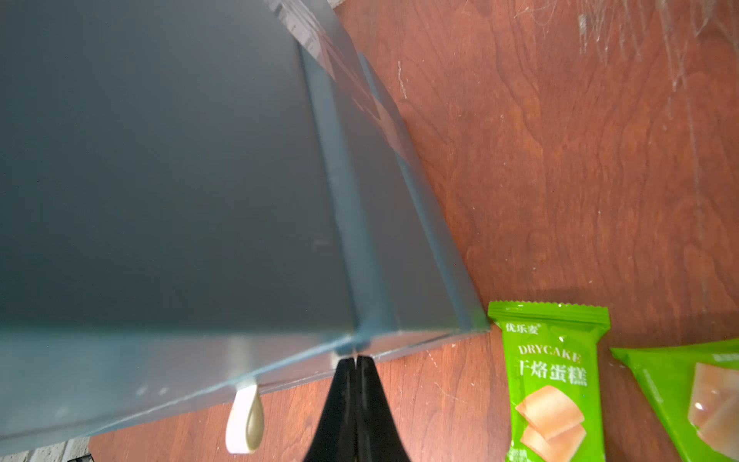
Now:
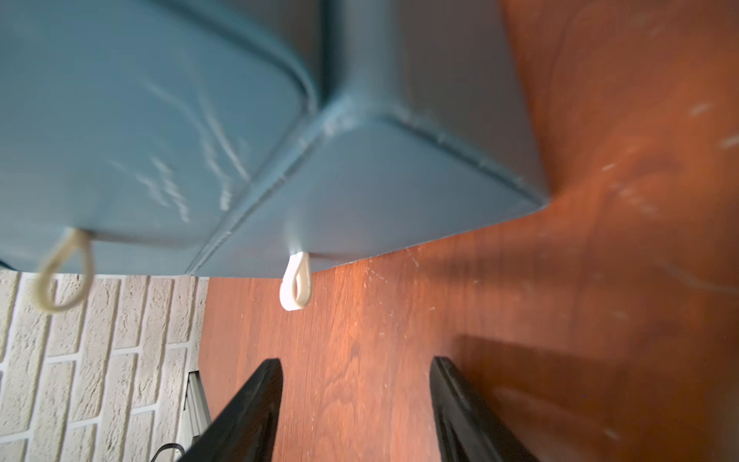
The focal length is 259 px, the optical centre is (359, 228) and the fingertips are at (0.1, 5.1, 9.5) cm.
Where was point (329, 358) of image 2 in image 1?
[286, 429]
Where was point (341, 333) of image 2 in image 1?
[297, 410]
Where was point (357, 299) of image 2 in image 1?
[312, 387]
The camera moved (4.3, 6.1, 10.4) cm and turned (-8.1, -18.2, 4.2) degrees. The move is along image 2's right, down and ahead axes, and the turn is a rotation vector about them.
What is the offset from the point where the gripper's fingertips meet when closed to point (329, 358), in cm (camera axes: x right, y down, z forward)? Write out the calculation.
In image 1: (286, 429)
Lens distortion: small
With the camera's turn undone = (286, 429) rotated by (8.1, 18.2, -4.2) degrees = (385, 373)
Disparity in x = 385 - 329 = 56 px
Pixels from centre = 385 - 359 = 26 px
Depth = (focal length · move right - pixels from centre · move ahead) / disparity = (259 · 4.3 - 26 · 10.4) / 56 = (1113.7 - 270.4) / 56 = 843.3 / 56 = 15.1 cm
Right of the camera ≈ -1.7 cm
Down from the camera ≈ 7.0 cm
Offset = (right, down, depth) - fingertips = (-1.7, 7.0, 15.1) - (0.1, 5.1, 9.5) = (-1.8, 1.9, 5.6) cm
Would closing now pinch that exact spot? no
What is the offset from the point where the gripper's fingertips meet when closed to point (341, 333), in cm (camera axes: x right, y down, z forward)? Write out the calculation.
In image 1: (297, 410)
Lens distortion: small
With the camera's turn undone = (297, 410) rotated by (8.1, 18.2, -4.2) degrees = (393, 358)
Disparity in x = 393 - 341 = 52 px
Pixels from centre = 393 - 359 = 34 px
Depth = (focal length · move right - pixels from centre · move ahead) / disparity = (259 · 4.3 - 34 · 10.4) / 52 = (1113.7 - 353.6) / 52 = 760.1 / 52 = 14.6 cm
Right of the camera ≈ -1.0 cm
Down from the camera ≈ 5.5 cm
Offset = (right, down, depth) - fingertips = (-1.0, 5.5, 14.6) - (0.1, 5.1, 9.5) = (-1.1, 0.4, 5.1) cm
Would closing now pinch that exact spot? no
